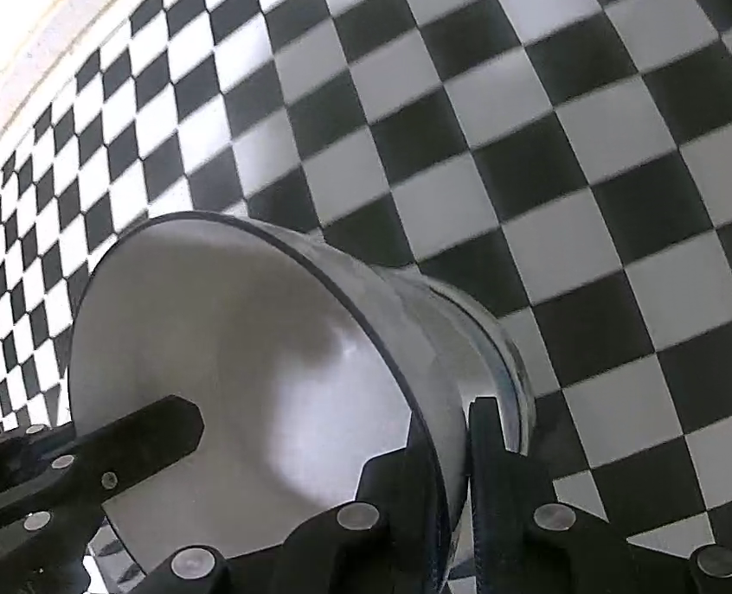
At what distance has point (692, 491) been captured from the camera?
0.191 meters

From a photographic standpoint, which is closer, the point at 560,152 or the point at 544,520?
the point at 544,520

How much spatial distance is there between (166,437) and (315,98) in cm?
20.9

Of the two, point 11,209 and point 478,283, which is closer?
point 478,283

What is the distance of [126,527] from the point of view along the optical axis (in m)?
0.142

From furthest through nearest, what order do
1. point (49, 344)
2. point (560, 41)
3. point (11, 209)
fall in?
point (11, 209)
point (49, 344)
point (560, 41)

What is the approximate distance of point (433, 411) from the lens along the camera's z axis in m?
0.095

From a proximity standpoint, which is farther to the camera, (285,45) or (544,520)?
(285,45)

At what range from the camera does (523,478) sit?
0.294ft

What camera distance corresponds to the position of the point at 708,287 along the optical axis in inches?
7.50

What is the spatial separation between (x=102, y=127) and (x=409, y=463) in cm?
41.4

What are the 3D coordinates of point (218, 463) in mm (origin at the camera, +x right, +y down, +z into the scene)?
(-50, 55, 166)

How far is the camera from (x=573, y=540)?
0.070m

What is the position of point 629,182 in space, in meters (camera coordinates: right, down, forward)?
(0.113, -0.050, 0.207)

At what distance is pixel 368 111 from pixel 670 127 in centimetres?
15.3

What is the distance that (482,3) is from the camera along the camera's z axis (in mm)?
241

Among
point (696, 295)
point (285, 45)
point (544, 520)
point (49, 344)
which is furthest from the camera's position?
point (49, 344)

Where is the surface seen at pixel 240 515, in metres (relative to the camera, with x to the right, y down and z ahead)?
(-0.044, 0.072, 0.165)

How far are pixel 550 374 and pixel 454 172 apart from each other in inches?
4.14

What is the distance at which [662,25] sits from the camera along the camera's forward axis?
19.6 cm

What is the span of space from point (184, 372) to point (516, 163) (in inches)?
6.62

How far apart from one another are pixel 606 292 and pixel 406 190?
0.357ft

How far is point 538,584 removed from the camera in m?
0.066
